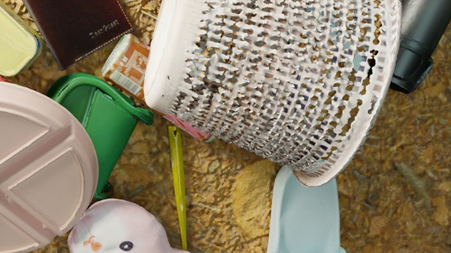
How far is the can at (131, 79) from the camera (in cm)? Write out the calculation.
Endpoints: (103, 65), (214, 138)
Actual size ~ 15.1 cm
Apparent size = sqrt((214 - 103)**2 + (138 - 65)**2) = 133 px
Focal length ~ 620 px
Depth = focal length * actual size / apparent size = 620 * 15.1 / 133 = 70.4 cm
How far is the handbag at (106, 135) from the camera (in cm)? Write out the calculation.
Endpoints: (46, 93), (128, 141)
Actual size ~ 10.8 cm
Apparent size = sqrt((128 - 46)**2 + (141 - 93)**2) = 95 px
Depth = focal length * actual size / apparent size = 620 * 10.8 / 95 = 70.5 cm
